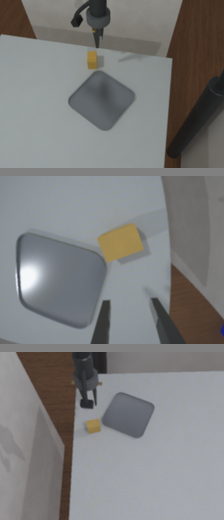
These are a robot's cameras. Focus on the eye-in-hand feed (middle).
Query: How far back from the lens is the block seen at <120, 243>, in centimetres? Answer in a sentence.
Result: The block seen at <120, 243> sits about 17.4 cm away.
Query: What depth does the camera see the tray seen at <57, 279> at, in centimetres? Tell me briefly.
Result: Roughly 25.3 cm.
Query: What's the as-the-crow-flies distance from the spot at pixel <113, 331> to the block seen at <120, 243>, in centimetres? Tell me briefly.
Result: 24.0 cm
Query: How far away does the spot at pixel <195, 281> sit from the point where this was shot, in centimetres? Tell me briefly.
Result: 56.7 cm from the camera.
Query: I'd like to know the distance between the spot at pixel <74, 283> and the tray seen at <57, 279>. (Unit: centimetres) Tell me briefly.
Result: Looks like 3.8 cm.
